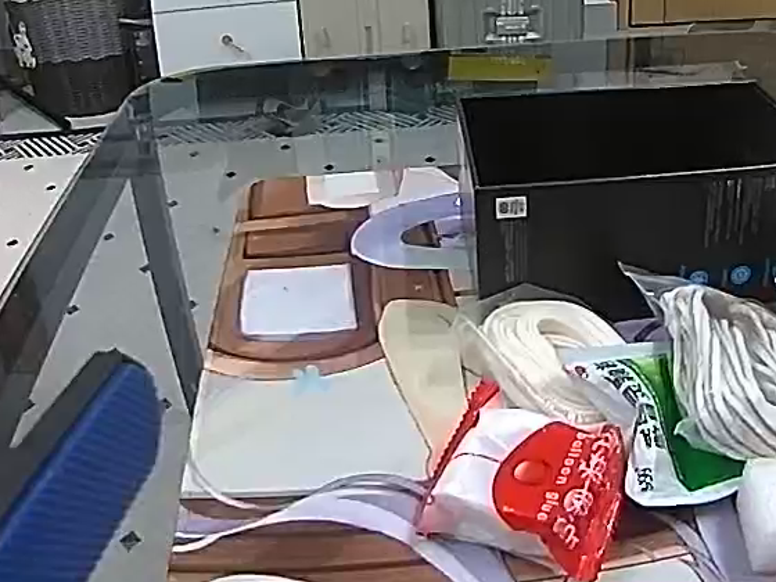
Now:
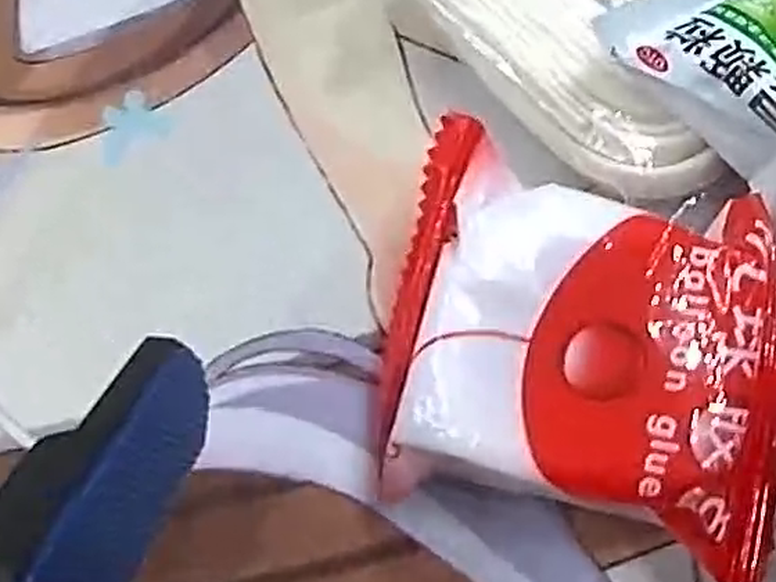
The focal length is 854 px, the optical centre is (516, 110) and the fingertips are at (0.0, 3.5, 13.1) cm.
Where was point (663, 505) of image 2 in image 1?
[546, 528]
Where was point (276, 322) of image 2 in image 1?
[375, 470]
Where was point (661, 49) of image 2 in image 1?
[587, 368]
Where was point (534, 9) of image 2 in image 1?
[532, 353]
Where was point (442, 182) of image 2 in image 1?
[474, 405]
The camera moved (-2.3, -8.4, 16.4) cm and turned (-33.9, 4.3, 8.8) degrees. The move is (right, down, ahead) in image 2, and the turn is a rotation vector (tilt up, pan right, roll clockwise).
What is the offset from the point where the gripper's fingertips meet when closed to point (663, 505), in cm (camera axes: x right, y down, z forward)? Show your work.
In image 1: (546, 528)
Lens distortion: significant, but it mostly cancels in the depth
With the camera's turn undone = (546, 528) rotated by (33.9, -4.3, -8.8) degrees = (501, -9)
Parallax in y = -9 - 505 = -514 px
Pixels from centre = -9 - 110 = -119 px
Depth = (focal length * move down - pixels from centre * move ahead) / parallax = (854 * (-8.4) - (-119) * 16.4) / (-514) = (-7173.6 - (-1951.6)) / (-514) = -5222 / (-514) = 10.2 cm
Right of the camera: about 1.9 cm
Down from the camera: about 5.2 cm
From the fingertips = (right, down, depth) - fingertips = (1.9, 5.2, 10.2) - (0.0, 3.5, 13.1) = (1.9, 1.7, -2.9) cm
Between the fingers? maybe
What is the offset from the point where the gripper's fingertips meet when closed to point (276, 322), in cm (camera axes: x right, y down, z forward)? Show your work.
In image 1: (375, 470)
Lens distortion: too large to triangulate
Depth: about 15.5 cm
Right of the camera: about -4.6 cm
Down from the camera: about 4.0 cm
From the fingertips = (right, down, depth) - fingertips = (-4.6, 4.0, 15.5) - (0.0, 3.5, 13.1) = (-4.6, 0.5, 2.4) cm
Between the fingers? no
